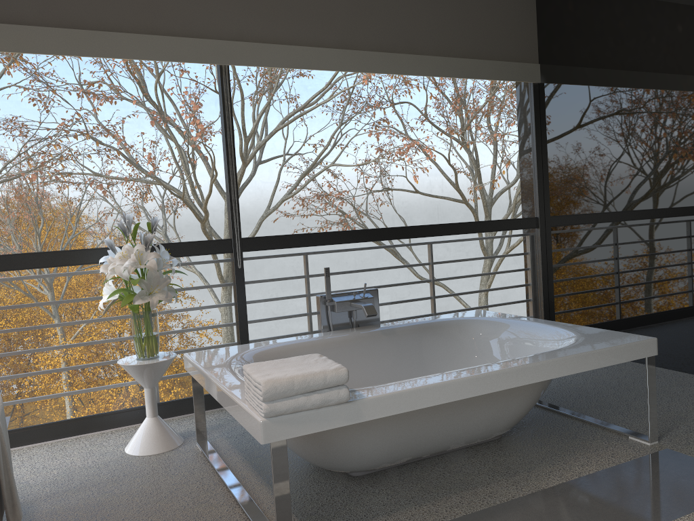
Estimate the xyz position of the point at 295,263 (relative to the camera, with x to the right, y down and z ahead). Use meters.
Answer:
(-0.48, 0.08, 5.57)

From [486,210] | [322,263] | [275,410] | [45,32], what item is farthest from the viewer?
[486,210]

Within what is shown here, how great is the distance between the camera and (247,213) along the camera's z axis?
5514mm

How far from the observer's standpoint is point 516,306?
22.4 ft

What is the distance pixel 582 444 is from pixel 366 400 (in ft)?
4.46

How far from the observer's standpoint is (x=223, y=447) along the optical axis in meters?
3.17

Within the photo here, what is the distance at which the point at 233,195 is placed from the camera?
12.7 feet

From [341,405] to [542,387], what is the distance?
1.23 m

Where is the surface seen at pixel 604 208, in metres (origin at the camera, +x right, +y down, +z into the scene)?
(1.92, -0.34, 4.47)

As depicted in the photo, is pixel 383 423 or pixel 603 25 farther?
pixel 603 25

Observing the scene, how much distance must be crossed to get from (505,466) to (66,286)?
116ft

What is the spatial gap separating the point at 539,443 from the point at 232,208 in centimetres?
226

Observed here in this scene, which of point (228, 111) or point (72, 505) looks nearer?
point (72, 505)

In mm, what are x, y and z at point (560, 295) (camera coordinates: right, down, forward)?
(1750, 336, 4934)

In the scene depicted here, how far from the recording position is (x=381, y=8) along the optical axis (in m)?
4.29

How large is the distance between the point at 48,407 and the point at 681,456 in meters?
48.8

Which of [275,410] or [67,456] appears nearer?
[275,410]

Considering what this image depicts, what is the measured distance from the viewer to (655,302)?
4149 millimetres

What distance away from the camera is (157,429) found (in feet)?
10.5

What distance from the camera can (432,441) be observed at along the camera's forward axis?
2686 millimetres

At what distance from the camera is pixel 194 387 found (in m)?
3.20

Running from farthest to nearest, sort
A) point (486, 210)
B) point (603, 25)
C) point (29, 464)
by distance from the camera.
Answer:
point (486, 210), point (603, 25), point (29, 464)

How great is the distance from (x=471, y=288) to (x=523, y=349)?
10.5 feet
